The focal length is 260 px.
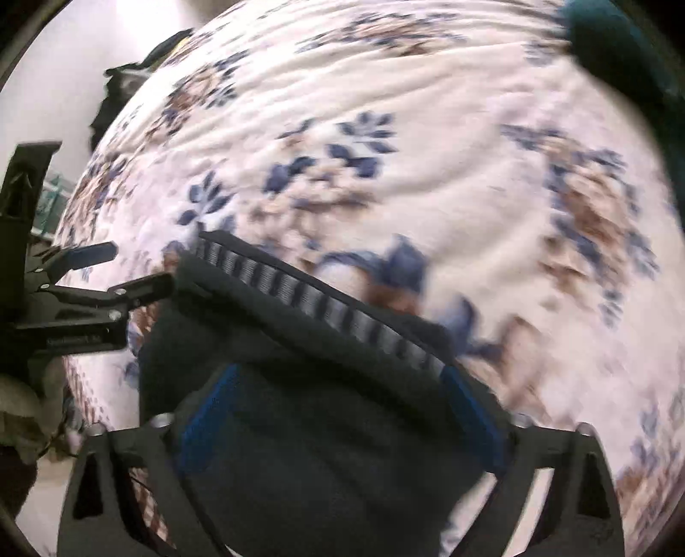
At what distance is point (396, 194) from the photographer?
182 millimetres

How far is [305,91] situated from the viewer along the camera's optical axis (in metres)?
0.221

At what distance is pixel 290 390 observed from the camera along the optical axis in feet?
0.514

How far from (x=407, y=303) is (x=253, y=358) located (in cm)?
10.7

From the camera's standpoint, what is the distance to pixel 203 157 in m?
0.226

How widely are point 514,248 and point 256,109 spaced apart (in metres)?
0.286

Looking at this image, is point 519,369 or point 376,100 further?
point 376,100

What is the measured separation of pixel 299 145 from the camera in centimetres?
20.4

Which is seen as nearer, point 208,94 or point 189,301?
point 189,301

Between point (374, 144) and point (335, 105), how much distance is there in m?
0.067

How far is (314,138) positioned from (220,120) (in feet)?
0.446

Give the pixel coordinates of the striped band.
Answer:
(325, 304)

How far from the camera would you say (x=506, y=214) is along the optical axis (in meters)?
0.166

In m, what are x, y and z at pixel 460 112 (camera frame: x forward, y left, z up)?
(0.183, -0.111, 0.163)

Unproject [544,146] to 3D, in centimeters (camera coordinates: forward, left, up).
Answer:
(16.4, -19.3, 13.5)

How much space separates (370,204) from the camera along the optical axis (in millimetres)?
185

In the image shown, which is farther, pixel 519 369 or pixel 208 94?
pixel 208 94

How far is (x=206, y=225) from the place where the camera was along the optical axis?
20.6 centimetres
